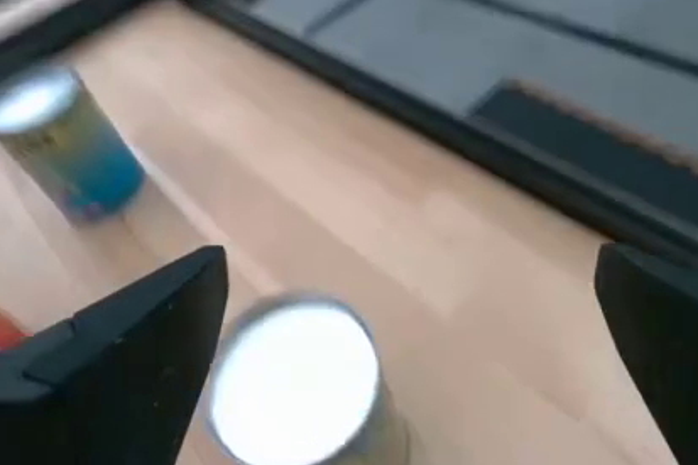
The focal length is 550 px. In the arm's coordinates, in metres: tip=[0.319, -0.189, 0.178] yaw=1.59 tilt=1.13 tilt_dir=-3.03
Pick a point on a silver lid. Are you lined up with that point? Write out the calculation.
Silver lid: pixel (27, 102)
Going straight down, the gripper lands: below the picture
Offset right in the picture ≈ -0.255 m
Offset up in the picture ≈ 0.216 m
Picture right, in the arm's axes = (cos(yaw), sin(yaw)) = (cos(1.59), sin(1.59)) = (-0.019, 1.000)
Picture up, in the arm's axes = (-sin(yaw), cos(yaw)) = (-1.000, -0.019)
Move = offset right × picture right + offset up × picture up = -0.255 × (-0.019, 1.000) + 0.216 × (-1.000, -0.019) = (-0.211, -0.259) m
Goal = tip + move = (0.319, -0.189) + (-0.211, -0.259) = (0.108, -0.448) m
Length of the move = √((-0.211)² + (-0.259)²) = 0.334 m
Lined up (within 0.02 m)? 0.334 ≥ 0.02, so no
